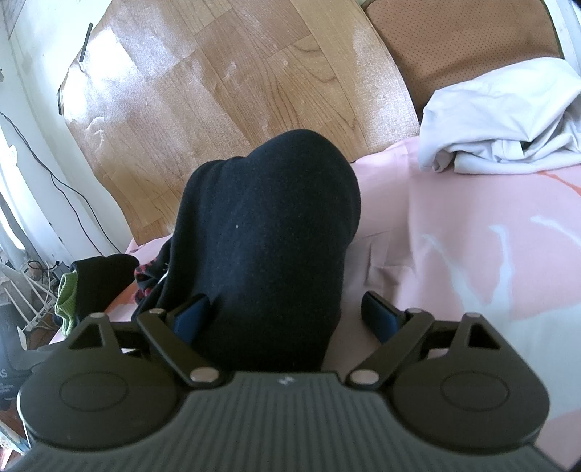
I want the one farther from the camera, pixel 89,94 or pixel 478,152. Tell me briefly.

It would be pixel 89,94.

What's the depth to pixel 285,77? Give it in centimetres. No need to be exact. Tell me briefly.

34 cm from the camera.

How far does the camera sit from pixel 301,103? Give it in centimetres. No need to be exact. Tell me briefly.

The depth is 36 cm.

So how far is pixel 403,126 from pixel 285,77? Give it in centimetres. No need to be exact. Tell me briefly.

I get 18 cm.

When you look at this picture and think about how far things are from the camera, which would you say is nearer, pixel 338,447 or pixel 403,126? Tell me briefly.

Pixel 338,447 is closest.

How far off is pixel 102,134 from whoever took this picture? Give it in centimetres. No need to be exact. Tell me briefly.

48 cm, roughly.

